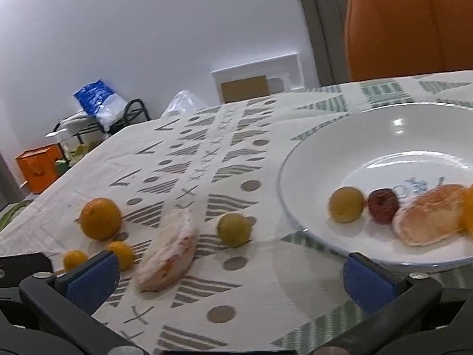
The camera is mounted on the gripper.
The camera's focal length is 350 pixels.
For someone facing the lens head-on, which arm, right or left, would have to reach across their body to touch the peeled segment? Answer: right
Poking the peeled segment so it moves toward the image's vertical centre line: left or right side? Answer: right
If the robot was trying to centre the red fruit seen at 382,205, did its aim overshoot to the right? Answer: no
